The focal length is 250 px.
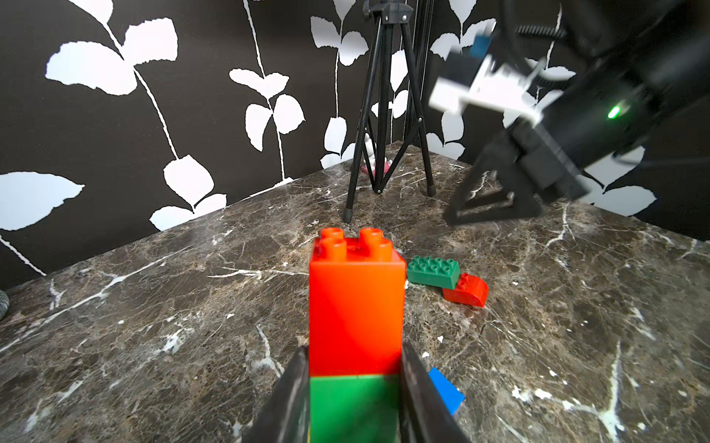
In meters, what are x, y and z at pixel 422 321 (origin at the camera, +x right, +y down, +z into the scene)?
(0.092, 0.124, 0.310)

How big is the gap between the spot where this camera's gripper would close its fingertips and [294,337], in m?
0.23

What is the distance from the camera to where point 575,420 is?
0.23 meters

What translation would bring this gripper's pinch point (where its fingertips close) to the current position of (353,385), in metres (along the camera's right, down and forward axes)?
(0.002, 0.002, -0.013)

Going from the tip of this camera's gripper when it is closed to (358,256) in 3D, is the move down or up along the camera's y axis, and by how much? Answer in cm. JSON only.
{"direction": "up", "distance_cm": 3.8}

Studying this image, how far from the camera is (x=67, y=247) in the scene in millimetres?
408

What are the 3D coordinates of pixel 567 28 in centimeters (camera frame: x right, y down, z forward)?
(15.6, -12.5, 17.7)

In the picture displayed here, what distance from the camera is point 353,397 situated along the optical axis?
8.2 cm

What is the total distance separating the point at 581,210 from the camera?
0.49 m

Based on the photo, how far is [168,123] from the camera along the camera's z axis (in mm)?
433

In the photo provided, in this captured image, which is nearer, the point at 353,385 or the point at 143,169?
the point at 353,385

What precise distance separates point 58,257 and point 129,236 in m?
0.09

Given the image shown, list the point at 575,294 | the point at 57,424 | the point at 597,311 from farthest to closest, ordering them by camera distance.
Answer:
the point at 575,294 → the point at 597,311 → the point at 57,424

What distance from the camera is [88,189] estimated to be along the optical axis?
0.40m

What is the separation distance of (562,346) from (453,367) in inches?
5.19

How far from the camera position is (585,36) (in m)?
0.17

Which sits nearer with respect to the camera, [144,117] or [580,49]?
[580,49]

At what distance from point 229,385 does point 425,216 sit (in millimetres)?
393

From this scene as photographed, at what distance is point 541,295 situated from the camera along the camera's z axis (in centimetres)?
33.7

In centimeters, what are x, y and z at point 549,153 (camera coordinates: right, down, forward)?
(14.2, -4.1, 17.5)

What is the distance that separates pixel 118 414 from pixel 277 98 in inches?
20.31

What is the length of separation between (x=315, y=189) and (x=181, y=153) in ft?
0.87

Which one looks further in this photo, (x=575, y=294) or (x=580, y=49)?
(x=575, y=294)

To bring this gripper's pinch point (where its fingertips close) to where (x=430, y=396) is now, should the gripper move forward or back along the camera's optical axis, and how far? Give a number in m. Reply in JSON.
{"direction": "back", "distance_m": 0.028}

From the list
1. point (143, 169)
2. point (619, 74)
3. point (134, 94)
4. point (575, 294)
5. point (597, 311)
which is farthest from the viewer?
point (143, 169)

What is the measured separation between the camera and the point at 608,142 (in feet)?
0.58

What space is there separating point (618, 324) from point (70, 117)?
2.540 feet
